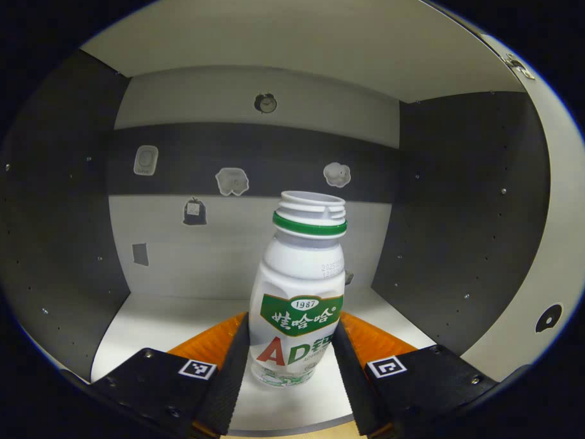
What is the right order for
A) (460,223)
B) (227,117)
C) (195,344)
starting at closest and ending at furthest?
1. (195,344)
2. (460,223)
3. (227,117)

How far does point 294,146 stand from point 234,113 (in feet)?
0.359

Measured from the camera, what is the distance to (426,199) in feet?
0.882

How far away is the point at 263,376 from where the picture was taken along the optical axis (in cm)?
12.5

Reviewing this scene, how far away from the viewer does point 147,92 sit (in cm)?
19.9

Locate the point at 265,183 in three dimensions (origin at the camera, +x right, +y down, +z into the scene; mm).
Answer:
(-41, -63, 303)

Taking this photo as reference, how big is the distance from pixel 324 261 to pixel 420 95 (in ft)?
1.171

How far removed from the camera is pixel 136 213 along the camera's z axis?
259mm

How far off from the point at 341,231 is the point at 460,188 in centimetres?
24.0

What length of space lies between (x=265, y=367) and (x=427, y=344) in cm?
28.3

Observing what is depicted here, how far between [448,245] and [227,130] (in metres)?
0.369

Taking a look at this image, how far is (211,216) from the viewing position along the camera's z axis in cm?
29.6

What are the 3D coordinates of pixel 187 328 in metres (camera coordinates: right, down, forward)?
(-0.161, 0.190, 0.241)

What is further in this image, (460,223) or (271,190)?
(271,190)

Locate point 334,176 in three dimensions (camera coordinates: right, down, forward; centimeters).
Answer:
(6.9, -8.1, 32.3)

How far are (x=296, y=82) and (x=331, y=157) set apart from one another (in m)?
0.158

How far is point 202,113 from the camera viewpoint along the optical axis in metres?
0.243

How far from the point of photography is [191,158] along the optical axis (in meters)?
0.262

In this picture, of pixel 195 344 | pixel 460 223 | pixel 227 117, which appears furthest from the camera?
pixel 227 117

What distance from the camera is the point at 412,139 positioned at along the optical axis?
0.934 feet

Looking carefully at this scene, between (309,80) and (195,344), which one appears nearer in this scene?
(195,344)

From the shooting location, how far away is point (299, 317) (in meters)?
0.090
